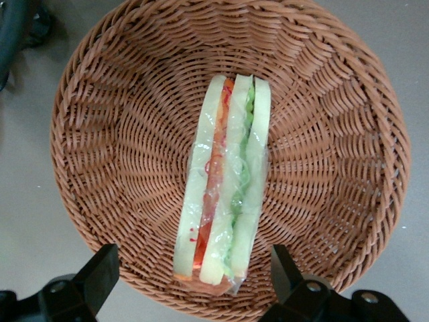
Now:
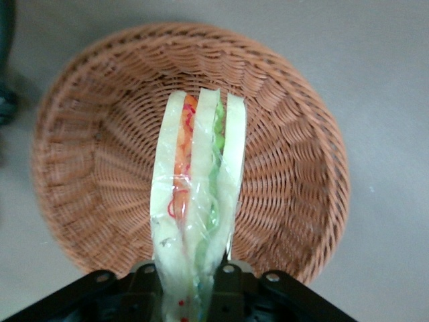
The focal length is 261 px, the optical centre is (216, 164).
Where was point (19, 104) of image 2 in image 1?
[53, 29]
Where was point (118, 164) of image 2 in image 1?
[147, 124]
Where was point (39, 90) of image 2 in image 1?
[81, 18]
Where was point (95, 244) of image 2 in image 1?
[99, 203]
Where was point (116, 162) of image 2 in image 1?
[145, 121]
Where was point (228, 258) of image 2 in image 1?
on the gripper
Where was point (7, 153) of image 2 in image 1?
[26, 79]
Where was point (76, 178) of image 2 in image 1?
[97, 127]
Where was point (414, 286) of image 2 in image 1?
out of view
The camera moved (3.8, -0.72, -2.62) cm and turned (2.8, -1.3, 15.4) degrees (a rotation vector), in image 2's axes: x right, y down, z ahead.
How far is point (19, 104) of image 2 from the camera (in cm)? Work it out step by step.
In image 1: (53, 29)
Lens distortion: small
Corrected for the turn = (53, 29) rotated by (-2.8, 1.3, -15.4) degrees = (37, 92)
Parallax in x = 37 − 19 = 18 px
Pixels from centre = 37 − 216 = -179 px
Depth = (focal length × move right − pixels from centre × move ahead) ÷ parallax = (261 × 3.8 − (-179) × (-2.62)) ÷ 18 = (991.8 − 468.98) ÷ 18 = 522.82 ÷ 18 = 29.0 cm
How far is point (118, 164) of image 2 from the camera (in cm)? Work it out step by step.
In image 1: (147, 124)
Lens distortion: small
Corrected for the turn = (147, 124) rotated by (-2.8, 1.3, -15.4) degrees = (147, 156)
Parallax in x = 147 − 118 = 29 px
Pixels from centre = 147 − 216 = -69 px
Depth = (focal length × move right − pixels from centre × move ahead) ÷ parallax = (261 × 3.8 − (-69) × (-2.62)) ÷ 29 = (991.8 − 180.78) ÷ 29 = 811.02 ÷ 29 = 28.0 cm
